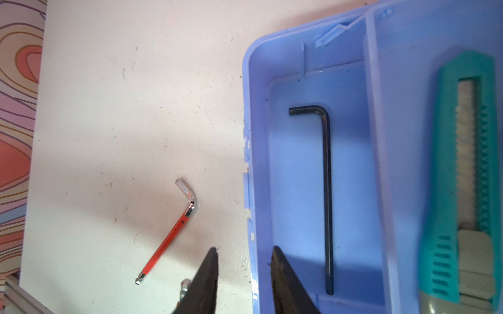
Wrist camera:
If the camera may only move in a straight line, which of the black hex key seen at <326, 190> or the teal utility knife seen at <446, 190> is the shorter trip to bump?

the teal utility knife

If the image is rotated 180 degrees, which side of the black hex key seen at <326, 190> does the teal utility knife seen at <446, 190> end up on: left or right?

left

Is it correct to say that the teal utility knife seen at <446, 190> sits farther from the camera than the black hex key seen at <326, 190>?

no

If the black hex key seen at <326, 190> were shoved straight toward the teal utility knife seen at <446, 190>, which way would it slide in the camera's view, left or right?

right

